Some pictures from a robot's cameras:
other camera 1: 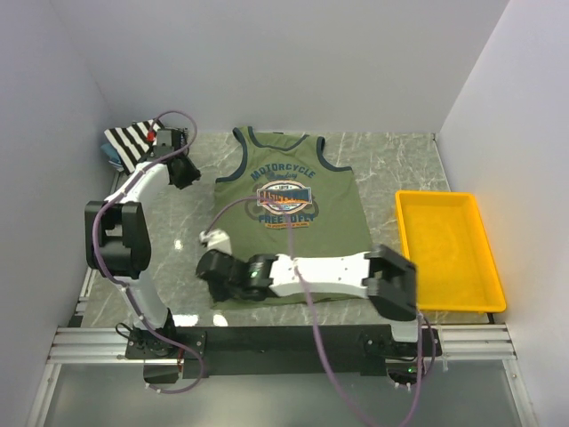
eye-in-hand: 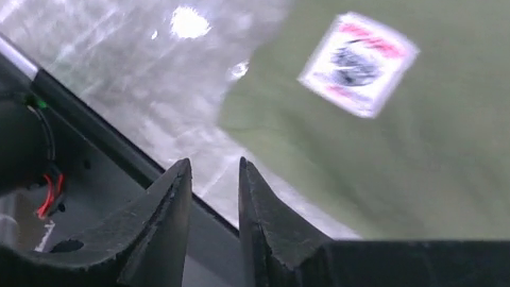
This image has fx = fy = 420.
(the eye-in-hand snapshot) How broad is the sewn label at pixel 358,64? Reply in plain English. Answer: 0.044 m
